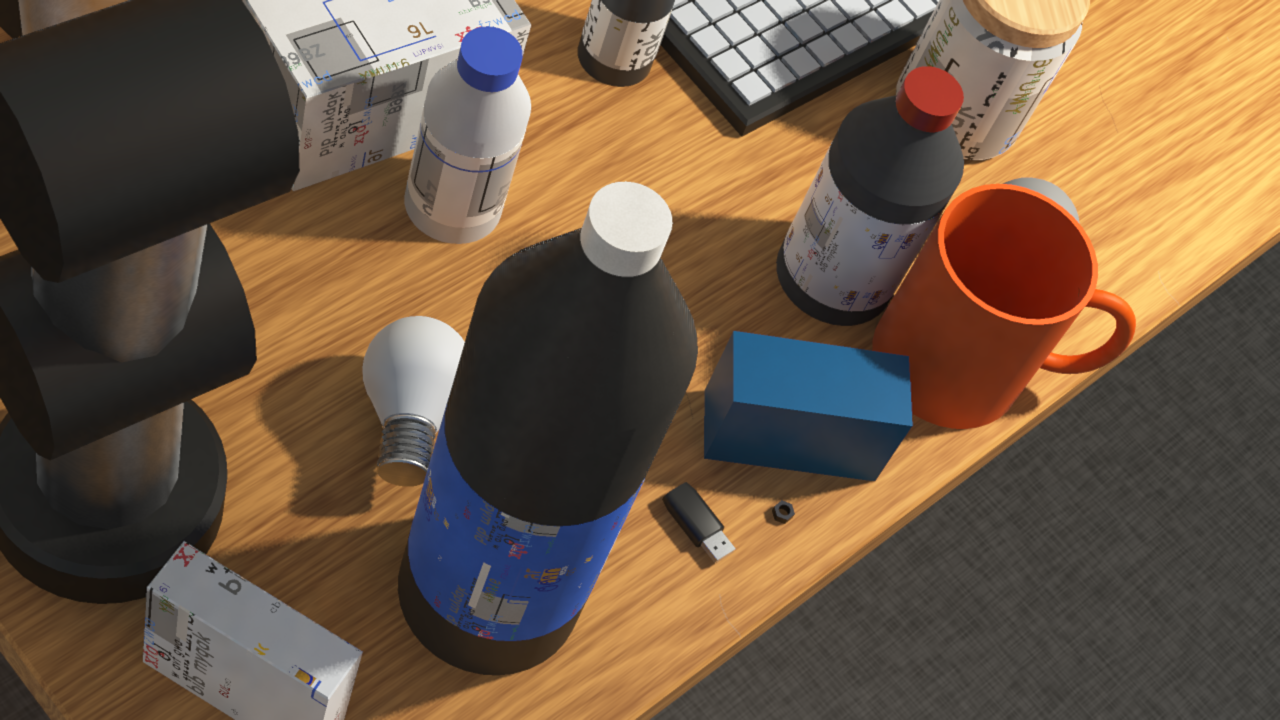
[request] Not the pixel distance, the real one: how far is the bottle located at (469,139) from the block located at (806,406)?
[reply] 8.2 in.
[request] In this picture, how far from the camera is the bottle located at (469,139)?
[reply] 40.2 in.
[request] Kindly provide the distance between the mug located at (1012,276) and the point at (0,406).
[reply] 20.4 in.
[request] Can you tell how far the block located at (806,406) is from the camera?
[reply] 40.1 in.
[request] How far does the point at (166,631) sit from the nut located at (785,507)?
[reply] 12.6 in.
